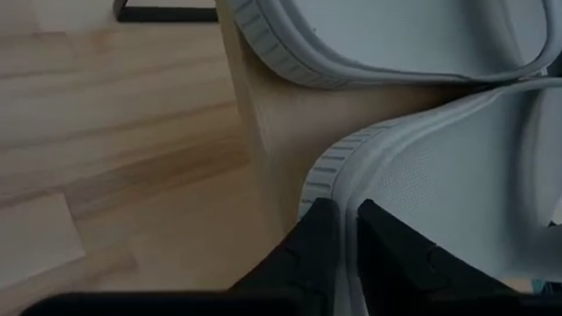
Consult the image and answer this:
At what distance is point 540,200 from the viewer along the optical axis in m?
0.19

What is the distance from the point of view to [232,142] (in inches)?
12.07

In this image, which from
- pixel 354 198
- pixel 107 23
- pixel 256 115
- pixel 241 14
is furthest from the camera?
pixel 107 23

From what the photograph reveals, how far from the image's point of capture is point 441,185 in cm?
15.9

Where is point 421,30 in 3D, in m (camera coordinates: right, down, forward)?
(0.066, -0.059, 0.170)

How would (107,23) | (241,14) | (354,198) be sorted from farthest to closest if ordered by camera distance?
(107,23)
(241,14)
(354,198)

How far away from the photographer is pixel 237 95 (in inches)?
6.09

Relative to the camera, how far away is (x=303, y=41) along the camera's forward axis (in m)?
0.12

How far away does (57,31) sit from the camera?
24.7 centimetres

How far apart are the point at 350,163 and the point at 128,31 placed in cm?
22.2

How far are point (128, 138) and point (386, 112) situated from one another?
177 mm

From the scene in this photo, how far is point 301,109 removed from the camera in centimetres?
15.9

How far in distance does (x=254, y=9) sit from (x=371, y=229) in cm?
8.0

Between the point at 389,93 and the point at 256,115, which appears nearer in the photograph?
the point at 256,115

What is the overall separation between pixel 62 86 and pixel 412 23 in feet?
0.70

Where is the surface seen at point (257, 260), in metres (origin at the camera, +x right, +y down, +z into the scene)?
(-0.018, 0.084, 0.309)

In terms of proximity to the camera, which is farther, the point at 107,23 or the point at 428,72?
the point at 107,23

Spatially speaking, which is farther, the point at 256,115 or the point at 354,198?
the point at 256,115

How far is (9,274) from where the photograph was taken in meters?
0.22

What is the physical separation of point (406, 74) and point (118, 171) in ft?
0.64

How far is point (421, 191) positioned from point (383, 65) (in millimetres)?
54

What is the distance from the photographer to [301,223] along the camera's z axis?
0.09m

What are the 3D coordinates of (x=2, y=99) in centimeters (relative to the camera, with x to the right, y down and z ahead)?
(-16.0, -3.4, 22.9)
